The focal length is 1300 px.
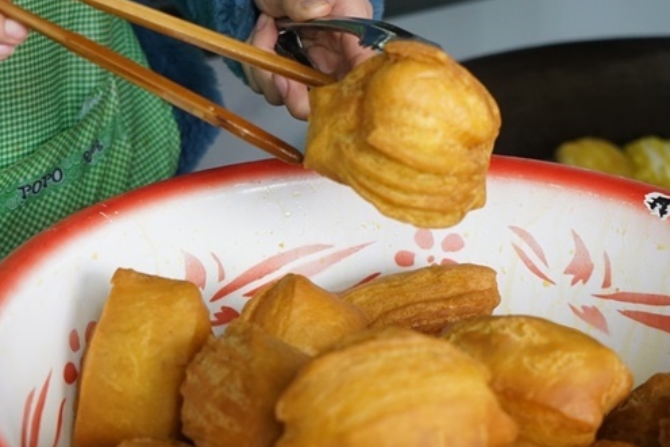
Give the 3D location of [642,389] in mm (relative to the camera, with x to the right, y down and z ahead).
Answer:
(141, 76, 598)

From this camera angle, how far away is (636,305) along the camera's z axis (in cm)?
66

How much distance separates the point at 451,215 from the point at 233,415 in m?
0.15

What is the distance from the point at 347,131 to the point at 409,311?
0.10 m

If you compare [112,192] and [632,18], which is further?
[632,18]

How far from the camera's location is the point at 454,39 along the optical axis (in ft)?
4.53

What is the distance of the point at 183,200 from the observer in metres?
0.66

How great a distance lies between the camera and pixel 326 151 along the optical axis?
622mm

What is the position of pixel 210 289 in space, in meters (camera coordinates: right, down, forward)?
(-0.06, 0.03, 0.67)

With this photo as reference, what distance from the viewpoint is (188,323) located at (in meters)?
0.58

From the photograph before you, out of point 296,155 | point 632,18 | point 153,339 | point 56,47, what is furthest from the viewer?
point 632,18

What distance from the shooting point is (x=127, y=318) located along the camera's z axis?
58 cm

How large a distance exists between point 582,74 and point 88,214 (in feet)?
2.30

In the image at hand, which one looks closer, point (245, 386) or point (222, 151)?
point (245, 386)

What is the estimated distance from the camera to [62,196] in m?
0.92

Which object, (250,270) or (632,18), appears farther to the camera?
(632,18)

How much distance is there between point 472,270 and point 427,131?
0.32ft

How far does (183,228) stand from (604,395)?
24cm

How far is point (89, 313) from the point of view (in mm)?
613

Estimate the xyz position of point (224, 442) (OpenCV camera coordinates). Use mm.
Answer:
(-44, 87, 522)

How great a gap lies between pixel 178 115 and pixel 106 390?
1.96 feet

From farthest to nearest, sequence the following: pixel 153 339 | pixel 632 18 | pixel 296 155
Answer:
pixel 632 18
pixel 296 155
pixel 153 339

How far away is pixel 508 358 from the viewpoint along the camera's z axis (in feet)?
1.78
